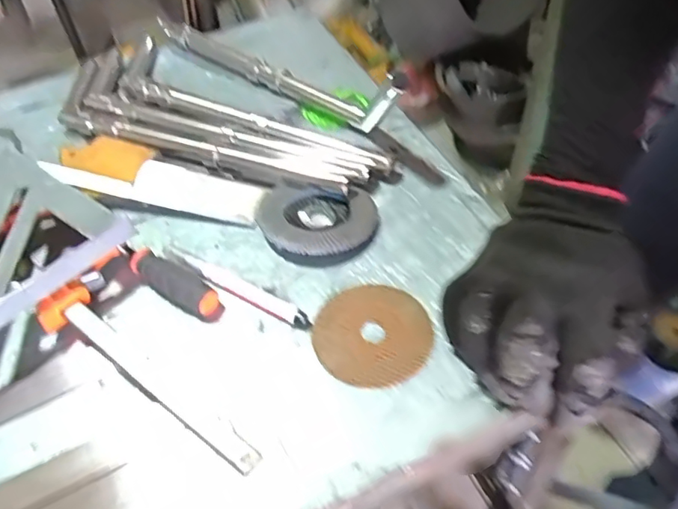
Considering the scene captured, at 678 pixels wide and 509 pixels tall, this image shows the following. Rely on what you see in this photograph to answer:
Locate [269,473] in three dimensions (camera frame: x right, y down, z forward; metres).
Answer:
(-0.041, 0.129, 0.332)

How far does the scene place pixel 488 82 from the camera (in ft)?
5.196

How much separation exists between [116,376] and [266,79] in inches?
13.41

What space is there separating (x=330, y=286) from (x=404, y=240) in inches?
2.93

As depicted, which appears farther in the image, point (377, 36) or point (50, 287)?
point (377, 36)

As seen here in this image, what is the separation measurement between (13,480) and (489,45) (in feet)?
5.719

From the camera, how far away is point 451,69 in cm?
173.8

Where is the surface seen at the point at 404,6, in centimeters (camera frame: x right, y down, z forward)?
(21.8, -82.7, 187.7)

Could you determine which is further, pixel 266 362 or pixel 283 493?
pixel 266 362

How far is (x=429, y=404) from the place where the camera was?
0.353m

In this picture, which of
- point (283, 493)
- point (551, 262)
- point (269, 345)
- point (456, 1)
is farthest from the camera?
point (456, 1)

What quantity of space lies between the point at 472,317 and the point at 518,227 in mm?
94

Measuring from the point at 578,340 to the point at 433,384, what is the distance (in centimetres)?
9.3

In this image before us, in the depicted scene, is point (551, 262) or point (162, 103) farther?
point (162, 103)

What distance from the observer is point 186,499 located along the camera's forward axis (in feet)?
1.057

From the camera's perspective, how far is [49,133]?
0.580 m

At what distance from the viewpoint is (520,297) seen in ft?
1.102

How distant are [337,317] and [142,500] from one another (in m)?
0.166

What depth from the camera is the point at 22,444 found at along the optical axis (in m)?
0.355

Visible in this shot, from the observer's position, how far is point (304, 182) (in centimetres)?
48.7

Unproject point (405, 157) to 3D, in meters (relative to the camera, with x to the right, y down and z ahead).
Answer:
(0.062, -0.090, 0.524)

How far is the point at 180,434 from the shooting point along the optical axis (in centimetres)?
35.0

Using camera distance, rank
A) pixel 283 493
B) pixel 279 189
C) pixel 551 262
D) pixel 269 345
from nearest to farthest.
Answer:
pixel 283 493 → pixel 551 262 → pixel 269 345 → pixel 279 189
